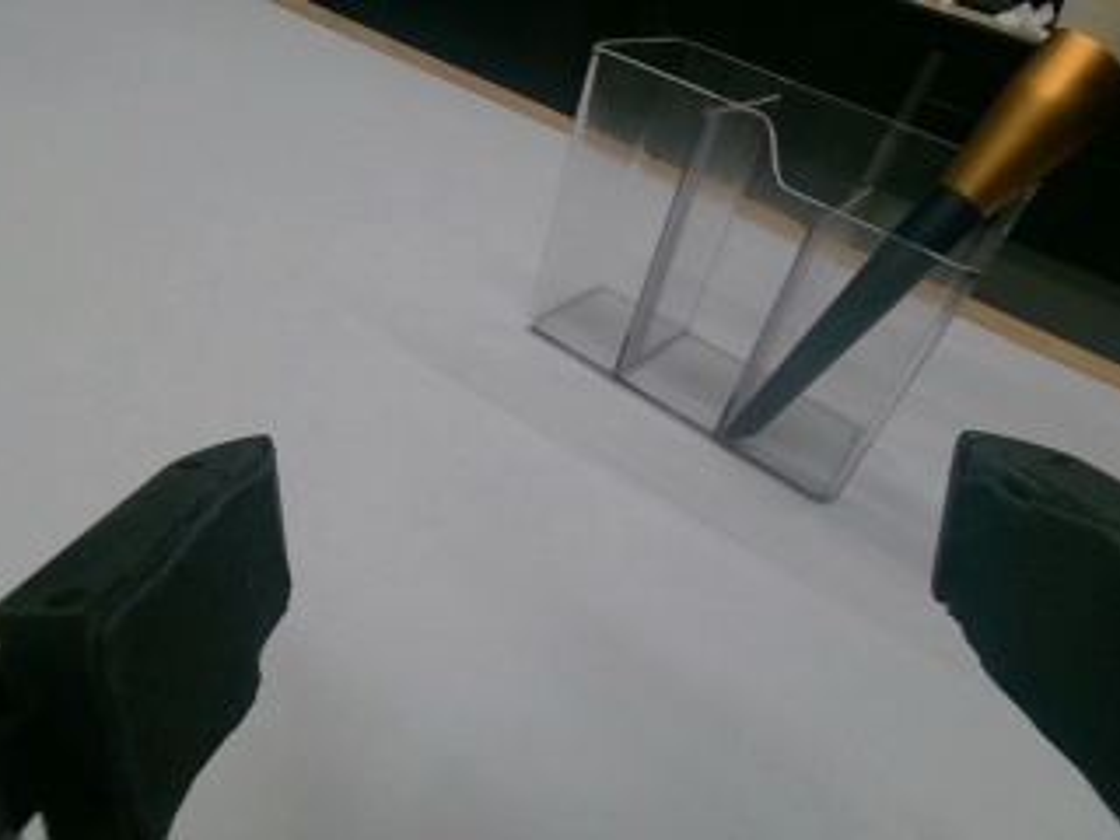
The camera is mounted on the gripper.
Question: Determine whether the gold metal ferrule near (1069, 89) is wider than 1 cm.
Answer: Yes.

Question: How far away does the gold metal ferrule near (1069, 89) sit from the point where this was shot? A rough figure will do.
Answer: Roughly 20 cm.

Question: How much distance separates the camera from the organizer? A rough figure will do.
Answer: 22 cm, roughly.

